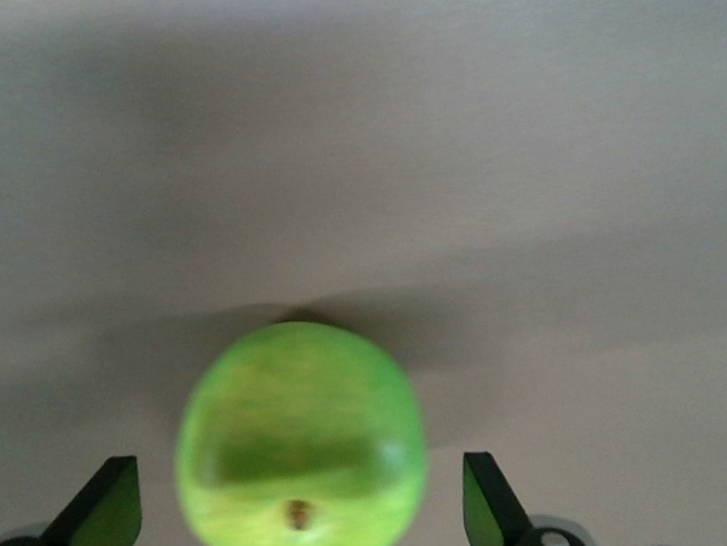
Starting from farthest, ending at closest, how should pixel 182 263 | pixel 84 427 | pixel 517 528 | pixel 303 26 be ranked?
pixel 84 427 → pixel 182 263 → pixel 303 26 → pixel 517 528

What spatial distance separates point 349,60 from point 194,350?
0.122 m

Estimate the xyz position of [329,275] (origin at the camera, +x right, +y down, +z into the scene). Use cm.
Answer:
(-1.3, 0.1, 20.0)

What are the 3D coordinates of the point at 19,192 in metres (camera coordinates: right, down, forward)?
(-0.116, -0.027, 0.179)

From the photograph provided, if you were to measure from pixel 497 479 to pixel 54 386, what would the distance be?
17.7cm

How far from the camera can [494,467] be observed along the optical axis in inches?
5.49

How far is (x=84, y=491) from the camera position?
126mm

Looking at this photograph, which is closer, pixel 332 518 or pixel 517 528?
pixel 517 528

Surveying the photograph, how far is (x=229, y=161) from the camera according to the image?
178mm

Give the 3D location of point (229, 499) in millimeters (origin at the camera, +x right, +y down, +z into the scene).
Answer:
(-39, 66, 159)

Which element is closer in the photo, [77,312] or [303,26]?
[303,26]

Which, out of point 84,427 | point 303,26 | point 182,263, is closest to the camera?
point 303,26

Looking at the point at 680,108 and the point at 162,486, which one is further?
the point at 162,486

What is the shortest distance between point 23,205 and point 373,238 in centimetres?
12.0

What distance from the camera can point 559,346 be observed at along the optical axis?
0.219m

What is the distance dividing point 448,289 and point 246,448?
92mm

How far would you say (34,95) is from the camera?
165 mm

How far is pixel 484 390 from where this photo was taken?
0.227m

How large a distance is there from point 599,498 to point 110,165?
0.827 feet

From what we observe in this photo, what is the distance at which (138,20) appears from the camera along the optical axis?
15.8cm

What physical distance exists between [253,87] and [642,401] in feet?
0.650

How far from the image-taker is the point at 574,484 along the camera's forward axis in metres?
0.255

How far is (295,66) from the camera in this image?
166mm
